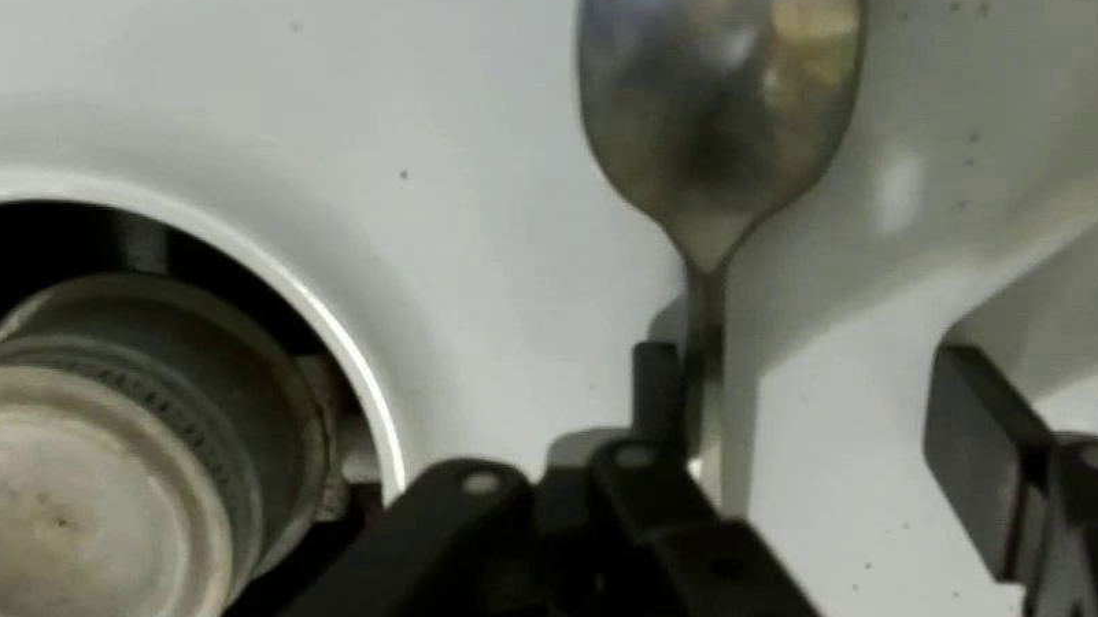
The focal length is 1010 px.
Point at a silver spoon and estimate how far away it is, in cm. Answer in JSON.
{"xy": [717, 33], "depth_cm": 14.1}
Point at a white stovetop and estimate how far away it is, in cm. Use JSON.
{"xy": [193, 13], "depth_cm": 15.4}
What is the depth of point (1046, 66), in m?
0.154
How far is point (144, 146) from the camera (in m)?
0.161
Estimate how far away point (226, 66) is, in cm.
15.7
